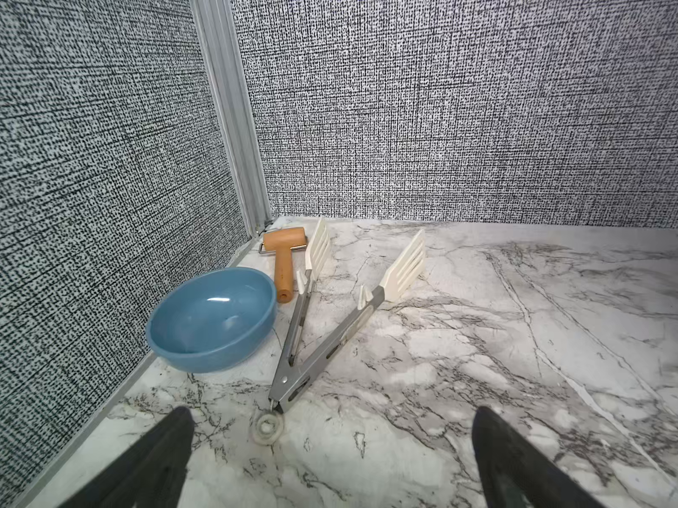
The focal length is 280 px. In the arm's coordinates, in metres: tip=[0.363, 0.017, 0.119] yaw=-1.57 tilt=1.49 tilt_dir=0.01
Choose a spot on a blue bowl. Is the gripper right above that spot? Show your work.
Blue bowl: at (213, 320)
Going straight down, the gripper lands: below the image
Gap right in the image ≈ -0.123 m
Gap up in the image ≈ 0.164 m
Image right, in the arm's axes = (cos(yaw), sin(yaw)) = (cos(-1.57), sin(-1.57)) = (0.001, -1.000)
Image up, in the arm's axes = (-sin(yaw), cos(yaw)) = (1.000, 0.001)
Move = gap right * image right + gap up * image up = -0.123 * (0.001, -1.000) + 0.164 * (1.000, 0.001) = (0.164, 0.123) m
New position = tip + move = (0.363, 0.017) + (0.164, 0.123) = (0.527, 0.140) m
Distance to move = sqrt(0.164^2 + 0.123^2) = 0.205 m
Lined up (within 0.02 m)? 0.205 >= 0.02, so no
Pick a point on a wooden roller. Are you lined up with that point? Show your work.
Wooden roller: at (284, 258)
Going straight down, the gripper lands: below the image
Gap right in the image ≈ -0.060 m
Gap up in the image ≈ 0.260 m
Image right, in the arm's axes = (cos(yaw), sin(yaw)) = (cos(-1.57), sin(-1.57)) = (0.001, -1.000)
Image up, in the arm's axes = (-sin(yaw), cos(yaw)) = (1.000, 0.001)
Move = gap right * image right + gap up * image up = -0.060 * (0.001, -1.000) + 0.260 * (1.000, 0.001) = (0.260, 0.060) m
New position = tip + move = (0.363, 0.017) + (0.260, 0.060) = (0.623, 0.077) m
Distance to move = sqrt(0.260^2 + 0.060^2) = 0.267 m
Lined up (within 0.02 m)? 0.267 >= 0.02, so no
